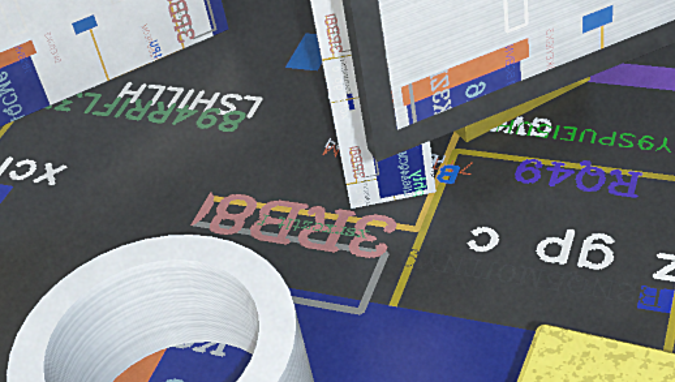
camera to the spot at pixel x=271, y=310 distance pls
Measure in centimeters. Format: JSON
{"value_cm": 40.3}
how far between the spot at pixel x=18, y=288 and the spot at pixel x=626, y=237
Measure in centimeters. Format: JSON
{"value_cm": 25.7}
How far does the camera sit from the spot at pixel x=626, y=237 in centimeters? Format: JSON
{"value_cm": 46.7}
